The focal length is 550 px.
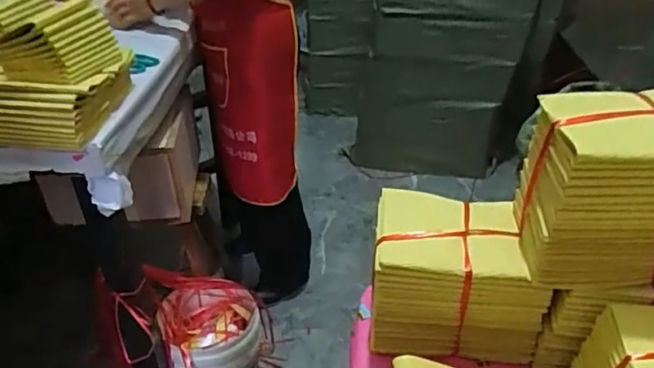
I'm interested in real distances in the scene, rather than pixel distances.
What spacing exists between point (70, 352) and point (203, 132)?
1378mm

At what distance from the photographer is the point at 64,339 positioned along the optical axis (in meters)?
1.201

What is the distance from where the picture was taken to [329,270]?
6.009ft

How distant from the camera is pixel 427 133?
2.187 metres

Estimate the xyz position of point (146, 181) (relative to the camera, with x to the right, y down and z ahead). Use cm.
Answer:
(-39.1, -0.2, 116.4)

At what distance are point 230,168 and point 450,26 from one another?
873 mm

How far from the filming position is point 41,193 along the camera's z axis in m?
1.094

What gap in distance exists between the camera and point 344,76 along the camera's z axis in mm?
2446

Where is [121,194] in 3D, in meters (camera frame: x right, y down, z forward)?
(-0.351, 0.020, 0.916)

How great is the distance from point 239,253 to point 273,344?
1.443ft

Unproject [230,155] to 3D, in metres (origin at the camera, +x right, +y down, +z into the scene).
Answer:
(-0.265, -0.073, 1.481)

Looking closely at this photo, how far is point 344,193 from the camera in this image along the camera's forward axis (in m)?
2.098

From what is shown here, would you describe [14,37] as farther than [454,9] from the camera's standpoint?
No

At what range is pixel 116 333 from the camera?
42.80 inches

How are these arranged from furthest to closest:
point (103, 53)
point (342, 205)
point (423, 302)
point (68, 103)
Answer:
point (342, 205), point (103, 53), point (68, 103), point (423, 302)

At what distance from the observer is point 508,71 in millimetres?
1913

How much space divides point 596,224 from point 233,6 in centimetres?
107.1

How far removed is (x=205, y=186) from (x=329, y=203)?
2.545 ft

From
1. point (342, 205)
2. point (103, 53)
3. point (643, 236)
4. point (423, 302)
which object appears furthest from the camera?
point (342, 205)

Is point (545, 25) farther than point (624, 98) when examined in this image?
Yes

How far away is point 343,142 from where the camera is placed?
93.66 inches

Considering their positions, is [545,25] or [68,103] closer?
[68,103]

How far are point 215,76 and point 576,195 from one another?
1114 mm
